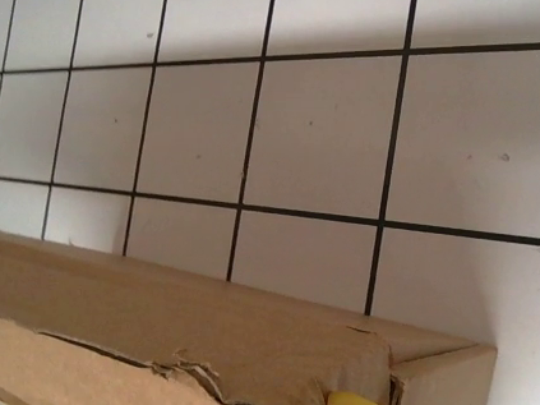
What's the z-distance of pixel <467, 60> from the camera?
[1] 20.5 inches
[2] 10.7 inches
2
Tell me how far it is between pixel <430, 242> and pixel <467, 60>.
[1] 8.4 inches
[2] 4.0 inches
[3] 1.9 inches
2
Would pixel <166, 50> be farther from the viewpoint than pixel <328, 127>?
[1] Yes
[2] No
1
